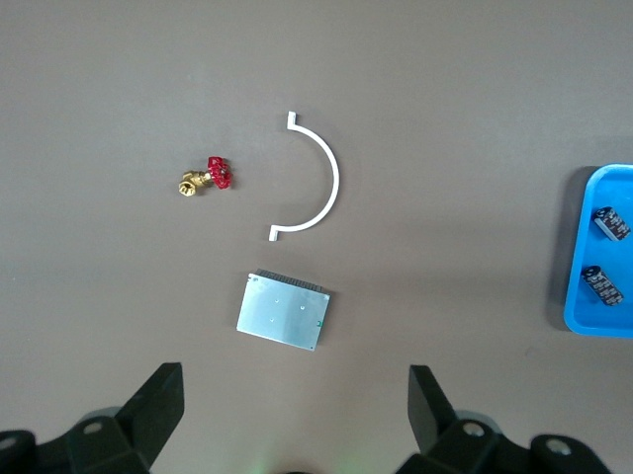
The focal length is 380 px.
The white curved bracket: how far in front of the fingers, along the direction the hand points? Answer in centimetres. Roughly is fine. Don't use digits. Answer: Forty-three centimetres
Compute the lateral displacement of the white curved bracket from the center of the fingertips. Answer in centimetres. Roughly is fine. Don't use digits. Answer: Left by six centimetres
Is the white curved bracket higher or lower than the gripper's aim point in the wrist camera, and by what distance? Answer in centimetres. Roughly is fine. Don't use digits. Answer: Up by four centimetres
